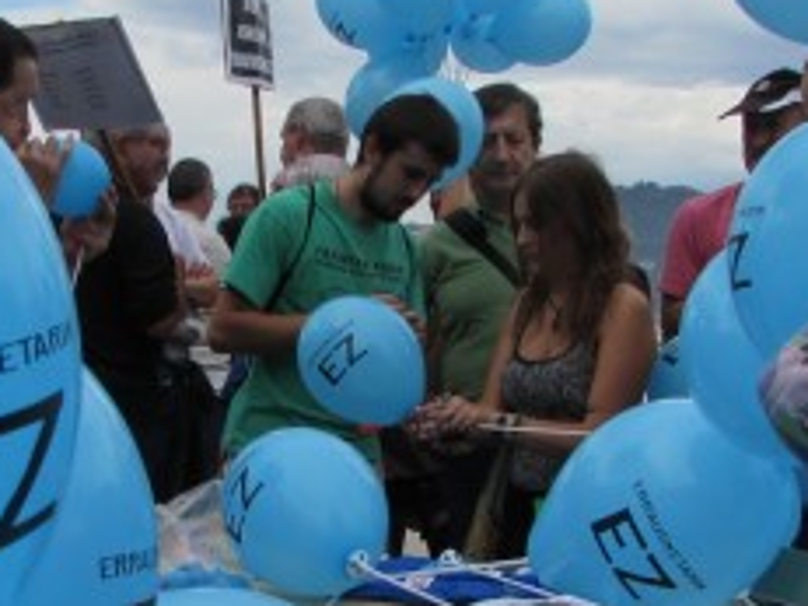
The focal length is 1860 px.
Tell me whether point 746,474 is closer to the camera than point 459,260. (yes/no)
yes
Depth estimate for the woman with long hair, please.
3.20 m
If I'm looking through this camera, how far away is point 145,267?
3.41 m
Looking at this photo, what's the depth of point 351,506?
2.96 m
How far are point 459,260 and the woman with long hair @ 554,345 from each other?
0.44 m
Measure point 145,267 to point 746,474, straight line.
1.29 m
